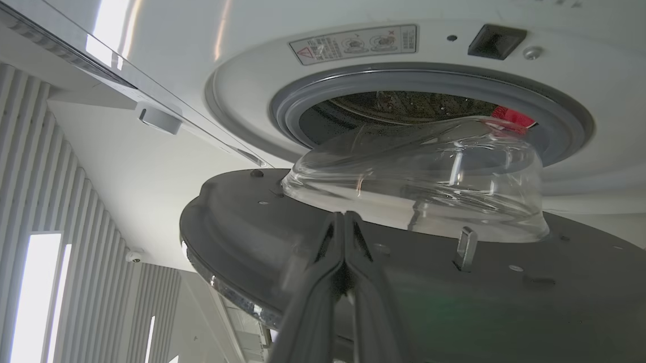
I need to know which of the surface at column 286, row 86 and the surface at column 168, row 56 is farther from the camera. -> The surface at column 286, row 86.
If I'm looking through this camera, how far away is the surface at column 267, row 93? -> 0.220m.
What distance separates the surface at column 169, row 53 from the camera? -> 0.163m.
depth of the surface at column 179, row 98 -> 0.226m.
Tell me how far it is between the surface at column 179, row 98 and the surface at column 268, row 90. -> 0.072m.
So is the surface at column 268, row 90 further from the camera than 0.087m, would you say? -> Yes.
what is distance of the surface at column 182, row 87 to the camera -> 0.205m.
